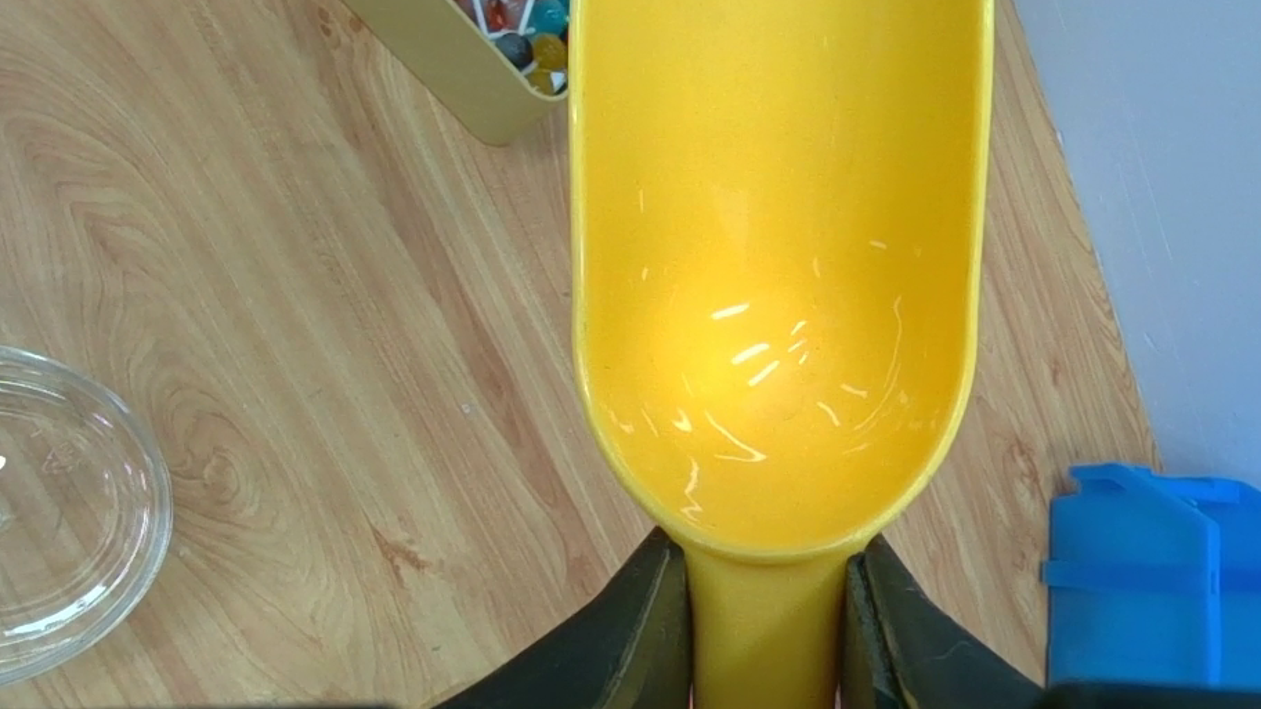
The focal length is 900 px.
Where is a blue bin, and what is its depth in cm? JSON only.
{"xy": [1192, 568], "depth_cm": 47.7}
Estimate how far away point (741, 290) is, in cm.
13.5
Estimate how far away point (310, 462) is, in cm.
30.8
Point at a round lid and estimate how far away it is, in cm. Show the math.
Location: (25, 460)
Opposite edges: (29, 354), (29, 676)
Apparent size = 676 − 354 = 322 px
Actual size ≈ 9.4 cm
Distance = focal length × actual size ÷ apparent size = 900 × 9.4 ÷ 322 = 26.3 cm
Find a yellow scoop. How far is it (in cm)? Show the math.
Location: (780, 80)
Opposite edges: (602, 449), (946, 449)
Apparent size = 946 − 602 = 344 px
Actual size ≈ 5.0 cm
Distance = focal length × actual size ÷ apparent size = 900 × 5.0 ÷ 344 = 13.1 cm
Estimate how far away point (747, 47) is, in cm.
12.4
